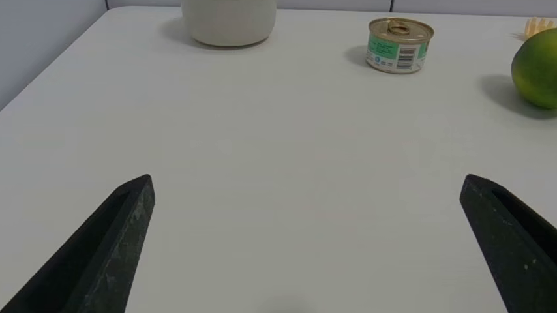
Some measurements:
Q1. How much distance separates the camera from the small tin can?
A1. About 0.413 metres.

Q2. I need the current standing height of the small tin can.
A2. It stands 0.036 metres high.

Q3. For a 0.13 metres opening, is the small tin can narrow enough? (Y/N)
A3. Y.

